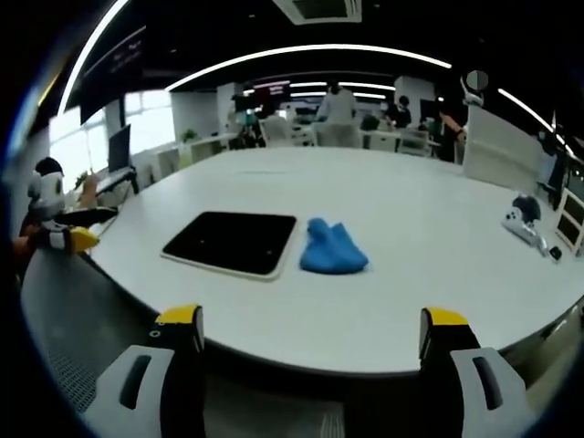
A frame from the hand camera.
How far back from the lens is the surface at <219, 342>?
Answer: 15.8 cm
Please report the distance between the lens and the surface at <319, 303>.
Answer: 20.4 cm
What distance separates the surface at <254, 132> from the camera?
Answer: 386.4 cm
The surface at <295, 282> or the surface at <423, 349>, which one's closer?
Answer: The surface at <423, 349>
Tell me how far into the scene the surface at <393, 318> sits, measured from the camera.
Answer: 17.4 cm
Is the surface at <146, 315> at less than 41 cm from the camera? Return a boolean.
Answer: True
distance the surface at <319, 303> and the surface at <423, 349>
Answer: 14.8 cm
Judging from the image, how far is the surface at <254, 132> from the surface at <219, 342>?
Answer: 438.6 cm
